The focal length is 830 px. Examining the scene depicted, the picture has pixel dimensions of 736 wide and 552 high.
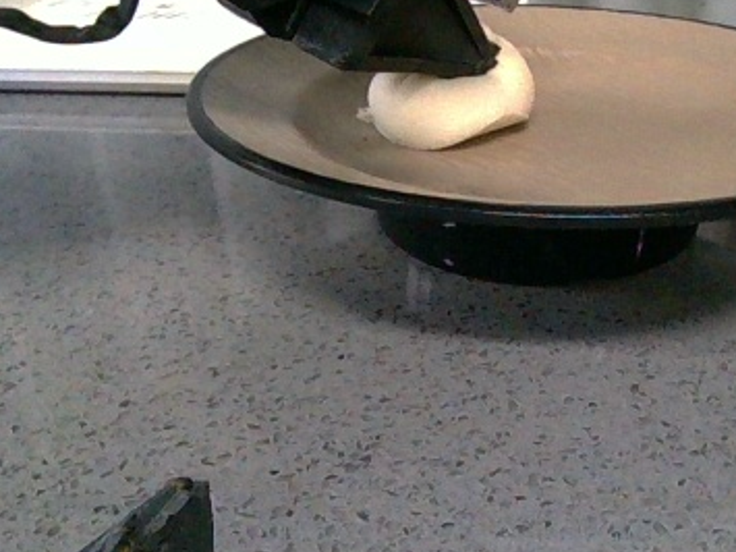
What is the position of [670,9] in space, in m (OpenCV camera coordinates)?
(0.246, -0.217, 0.657)

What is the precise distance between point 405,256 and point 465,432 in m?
0.094

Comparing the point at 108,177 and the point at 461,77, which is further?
the point at 108,177

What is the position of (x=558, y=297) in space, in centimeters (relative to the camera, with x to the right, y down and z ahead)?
(5.7, 0.6, 24.1)

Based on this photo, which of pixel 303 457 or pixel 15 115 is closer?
pixel 303 457

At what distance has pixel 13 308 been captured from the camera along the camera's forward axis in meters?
0.256

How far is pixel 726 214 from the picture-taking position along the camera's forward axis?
181 mm

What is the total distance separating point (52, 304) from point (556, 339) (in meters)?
0.149

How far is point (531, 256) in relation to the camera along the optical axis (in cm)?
25.2

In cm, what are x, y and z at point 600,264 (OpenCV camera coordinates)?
(7.3, -0.4, 25.4)

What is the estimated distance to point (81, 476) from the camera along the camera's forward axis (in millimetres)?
185

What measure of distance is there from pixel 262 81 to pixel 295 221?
49 mm

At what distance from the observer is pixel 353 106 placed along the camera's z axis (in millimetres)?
303

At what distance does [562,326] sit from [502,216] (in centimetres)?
5.7

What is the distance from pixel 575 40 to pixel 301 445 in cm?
23.5

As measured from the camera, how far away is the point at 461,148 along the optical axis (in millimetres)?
282

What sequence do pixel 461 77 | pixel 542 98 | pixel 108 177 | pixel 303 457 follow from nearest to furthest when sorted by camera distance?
pixel 303 457
pixel 461 77
pixel 542 98
pixel 108 177

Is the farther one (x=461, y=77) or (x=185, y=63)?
(x=185, y=63)

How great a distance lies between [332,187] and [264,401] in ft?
0.178

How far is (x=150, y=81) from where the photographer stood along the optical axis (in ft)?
1.462

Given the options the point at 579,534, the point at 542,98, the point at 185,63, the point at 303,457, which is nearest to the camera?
the point at 579,534

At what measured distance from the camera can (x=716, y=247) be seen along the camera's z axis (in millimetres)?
264

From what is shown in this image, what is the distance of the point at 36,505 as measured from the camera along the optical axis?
0.177m
